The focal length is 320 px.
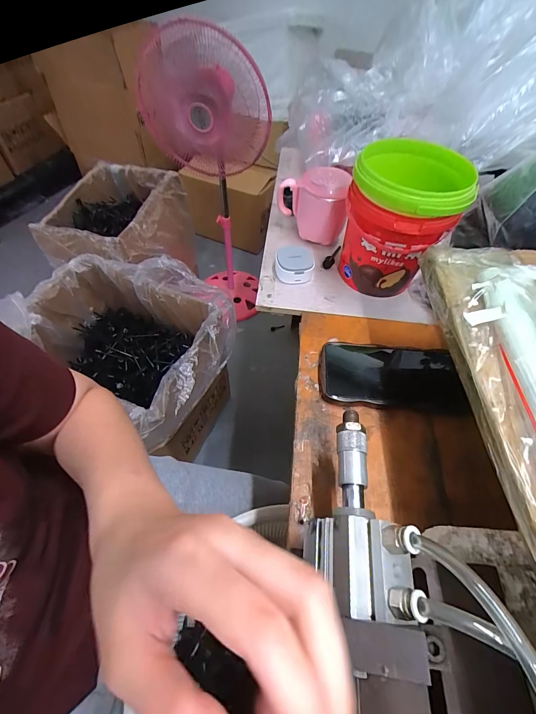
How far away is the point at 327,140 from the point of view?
49.8cm

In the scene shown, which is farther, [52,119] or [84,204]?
[52,119]

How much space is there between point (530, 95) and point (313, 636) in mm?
568

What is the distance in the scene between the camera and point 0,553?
21.7cm

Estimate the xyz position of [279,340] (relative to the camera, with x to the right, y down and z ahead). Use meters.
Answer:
(0.048, -0.065, 1.272)

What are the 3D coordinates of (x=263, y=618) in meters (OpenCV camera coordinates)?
(-0.002, 0.086, 0.104)

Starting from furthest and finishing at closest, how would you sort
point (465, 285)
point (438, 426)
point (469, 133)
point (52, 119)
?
point (52, 119)
point (469, 133)
point (438, 426)
point (465, 285)

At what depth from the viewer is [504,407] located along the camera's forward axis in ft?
0.670

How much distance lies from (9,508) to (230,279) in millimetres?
1320

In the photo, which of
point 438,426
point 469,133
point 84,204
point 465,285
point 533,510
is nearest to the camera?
point 533,510

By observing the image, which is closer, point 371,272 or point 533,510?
point 533,510

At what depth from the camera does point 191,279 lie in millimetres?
803

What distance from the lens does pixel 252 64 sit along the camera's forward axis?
0.701m

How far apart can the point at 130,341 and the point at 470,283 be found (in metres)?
0.832

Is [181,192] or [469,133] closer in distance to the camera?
[469,133]

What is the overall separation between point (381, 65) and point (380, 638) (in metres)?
0.838

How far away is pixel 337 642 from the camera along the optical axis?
111mm

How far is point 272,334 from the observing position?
1321mm

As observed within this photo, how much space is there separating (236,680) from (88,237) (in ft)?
3.445

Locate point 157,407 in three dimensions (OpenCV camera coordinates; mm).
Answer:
(-216, 98, 620)

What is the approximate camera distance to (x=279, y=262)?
452 mm

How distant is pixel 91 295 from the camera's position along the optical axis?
0.923 meters
